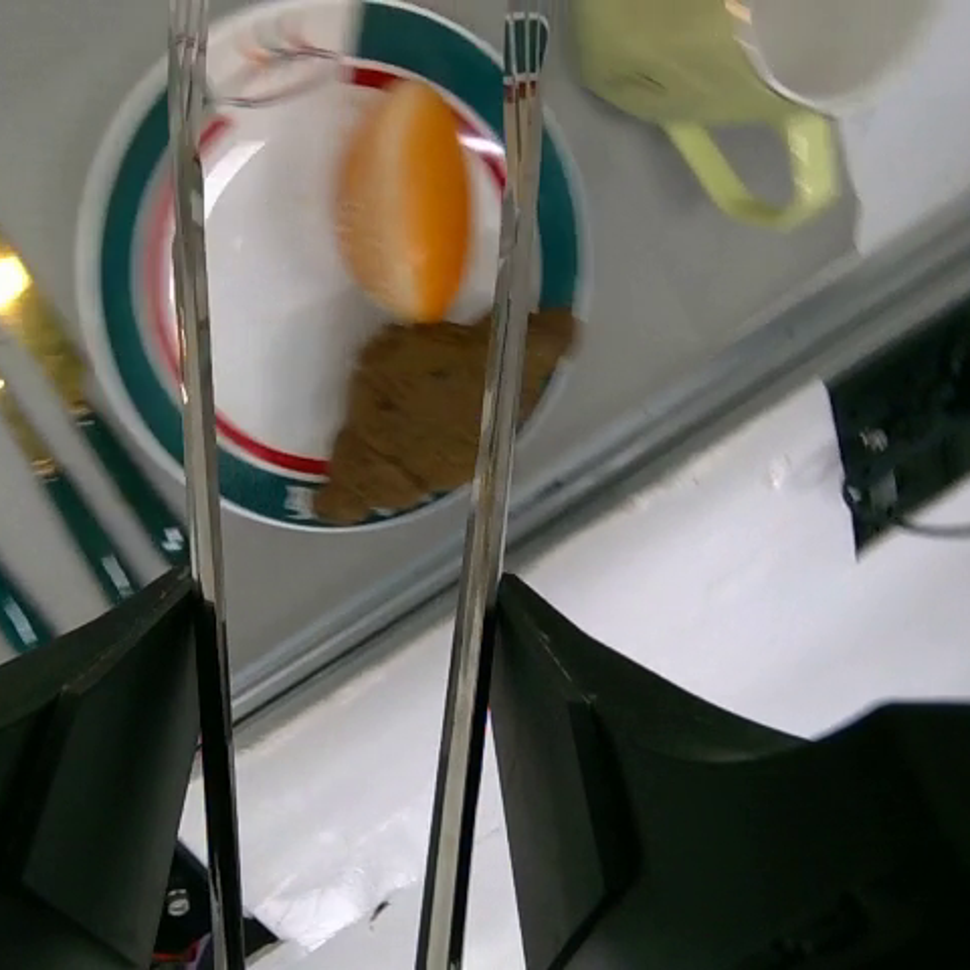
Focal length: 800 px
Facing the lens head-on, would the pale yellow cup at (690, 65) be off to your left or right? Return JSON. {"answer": "left"}
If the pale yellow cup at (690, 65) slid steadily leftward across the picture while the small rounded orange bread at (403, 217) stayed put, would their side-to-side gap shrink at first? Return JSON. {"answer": "yes"}
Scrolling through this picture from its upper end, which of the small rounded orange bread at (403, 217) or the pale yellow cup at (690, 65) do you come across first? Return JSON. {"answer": "the pale yellow cup"}
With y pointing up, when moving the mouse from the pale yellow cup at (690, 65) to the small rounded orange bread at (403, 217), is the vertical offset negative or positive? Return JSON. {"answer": "negative"}
